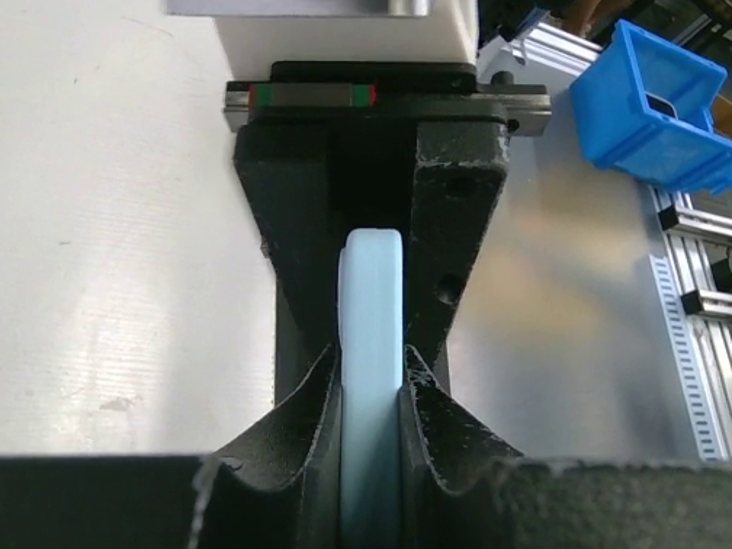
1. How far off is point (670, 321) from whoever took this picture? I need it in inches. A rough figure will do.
29 inches
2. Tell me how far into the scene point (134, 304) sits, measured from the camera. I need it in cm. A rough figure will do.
45 centimetres
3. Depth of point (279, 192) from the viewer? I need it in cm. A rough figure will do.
14 centimetres
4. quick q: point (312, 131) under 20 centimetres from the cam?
Yes
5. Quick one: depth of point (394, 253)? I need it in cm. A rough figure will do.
12 centimetres
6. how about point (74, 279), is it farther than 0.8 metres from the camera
No
